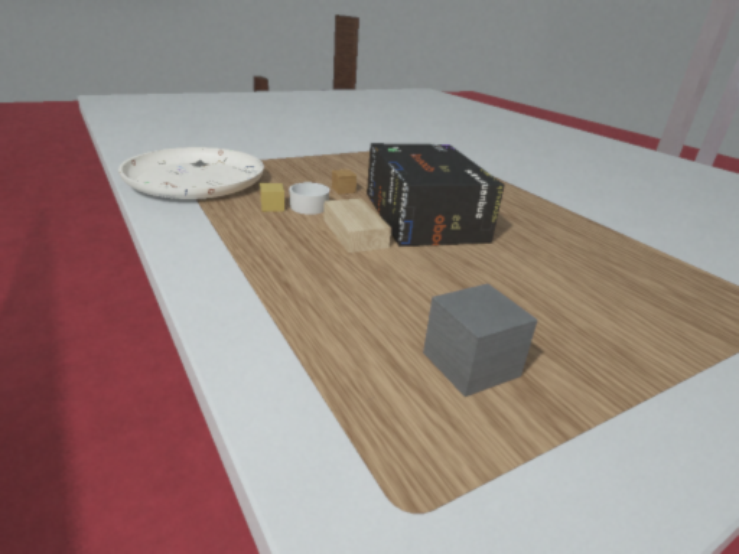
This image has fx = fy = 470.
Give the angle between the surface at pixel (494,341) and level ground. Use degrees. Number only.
89

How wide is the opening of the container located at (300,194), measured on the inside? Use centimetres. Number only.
3.6

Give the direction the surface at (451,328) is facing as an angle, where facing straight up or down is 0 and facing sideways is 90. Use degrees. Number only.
90

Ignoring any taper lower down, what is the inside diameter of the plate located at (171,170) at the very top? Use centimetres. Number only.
13.8

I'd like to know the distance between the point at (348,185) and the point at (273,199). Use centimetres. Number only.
9.4

